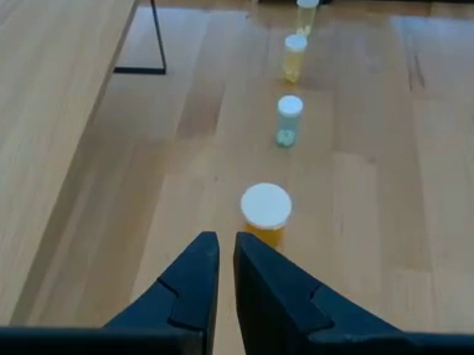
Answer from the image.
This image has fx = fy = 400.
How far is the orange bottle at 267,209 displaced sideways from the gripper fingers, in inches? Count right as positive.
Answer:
2.3
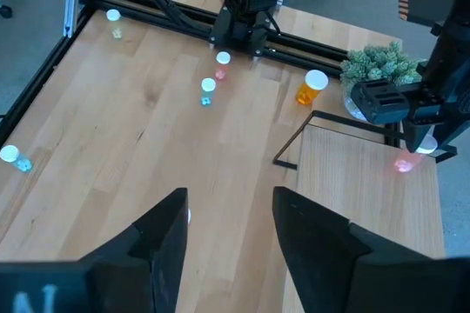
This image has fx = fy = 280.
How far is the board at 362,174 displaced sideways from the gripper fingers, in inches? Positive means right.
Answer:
8.2
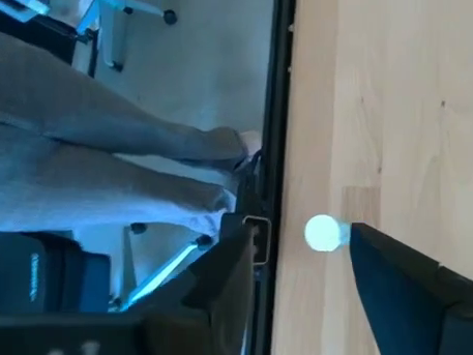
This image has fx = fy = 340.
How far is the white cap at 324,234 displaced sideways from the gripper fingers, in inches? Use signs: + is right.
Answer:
1.0
